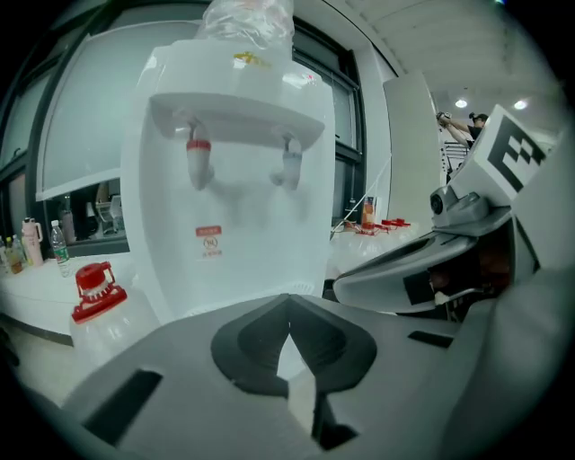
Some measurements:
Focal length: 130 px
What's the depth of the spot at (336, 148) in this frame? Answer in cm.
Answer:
Around 97.7 centimetres.
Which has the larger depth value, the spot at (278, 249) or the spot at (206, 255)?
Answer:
The spot at (278, 249).
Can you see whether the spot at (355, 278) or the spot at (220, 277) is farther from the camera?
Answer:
The spot at (220, 277).
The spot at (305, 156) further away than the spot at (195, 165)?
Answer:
Yes.
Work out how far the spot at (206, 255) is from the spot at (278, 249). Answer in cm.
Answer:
Around 11.2 centimetres.
